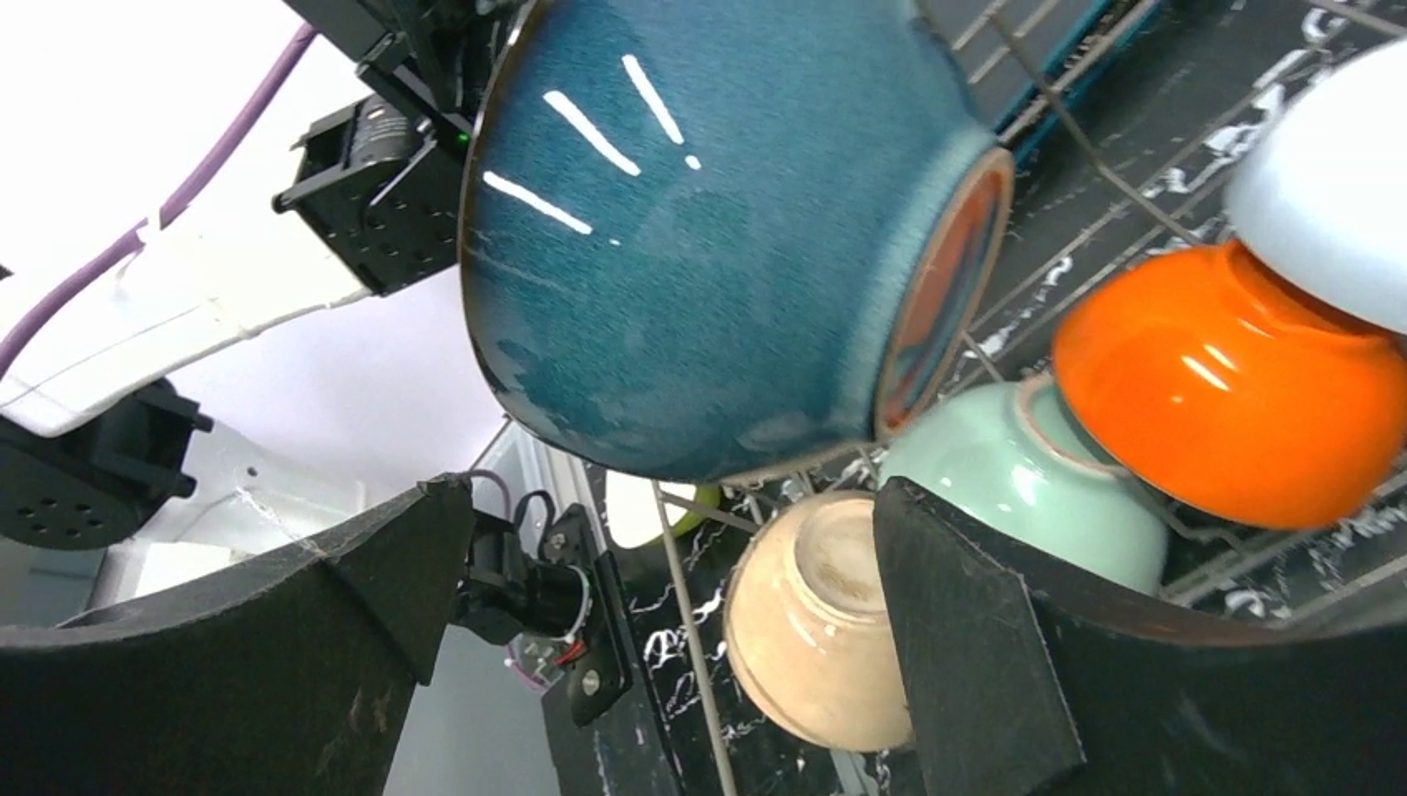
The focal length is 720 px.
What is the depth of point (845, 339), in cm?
11.6
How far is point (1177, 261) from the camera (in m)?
0.264
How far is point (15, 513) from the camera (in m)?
0.351
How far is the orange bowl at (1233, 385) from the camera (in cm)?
22.8
